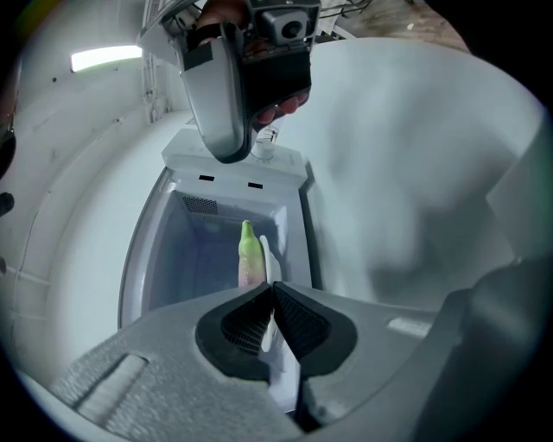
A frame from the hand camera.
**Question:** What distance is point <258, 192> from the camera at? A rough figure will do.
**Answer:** 21 centimetres

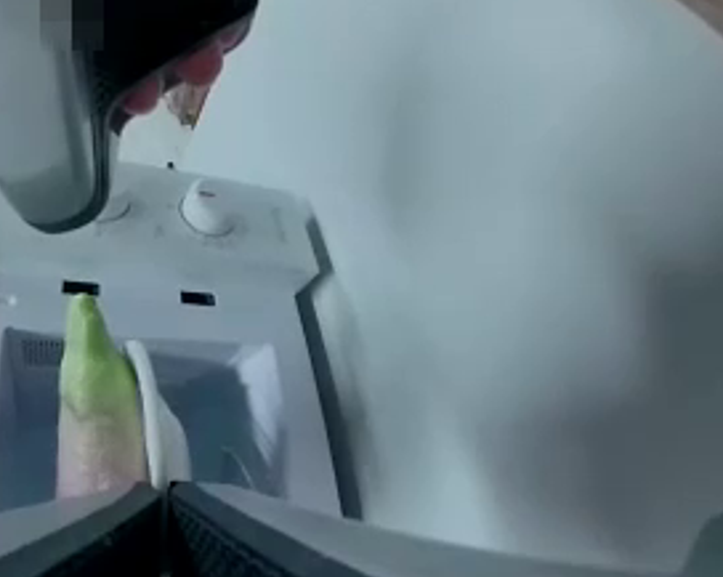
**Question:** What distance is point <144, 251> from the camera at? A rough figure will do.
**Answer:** 22 centimetres

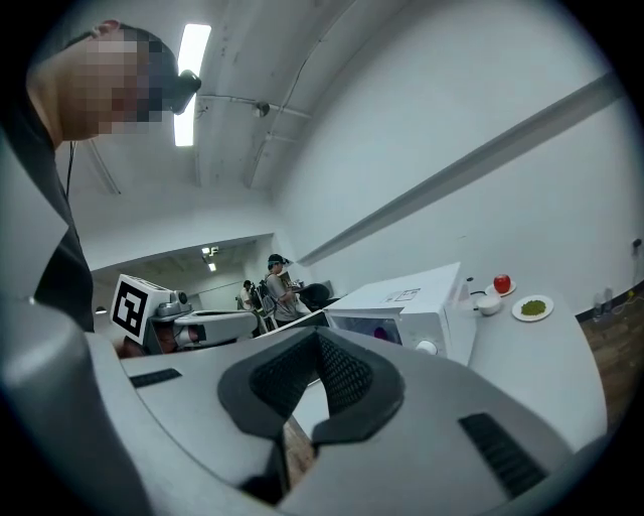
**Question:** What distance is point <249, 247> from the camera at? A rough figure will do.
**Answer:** 463 centimetres

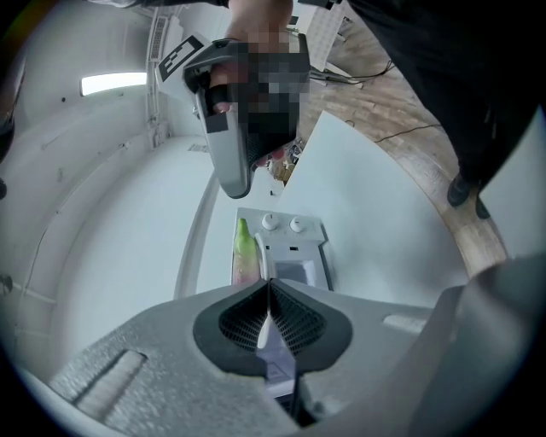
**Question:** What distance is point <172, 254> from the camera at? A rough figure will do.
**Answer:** 104 centimetres

